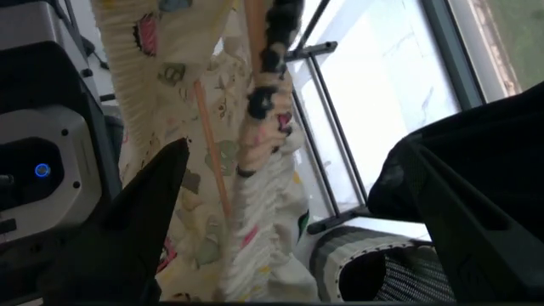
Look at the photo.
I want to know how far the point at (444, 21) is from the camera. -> Around 108.5 centimetres.
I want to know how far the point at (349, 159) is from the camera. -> Around 100.6 centimetres.
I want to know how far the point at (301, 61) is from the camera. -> Around 104.0 centimetres.
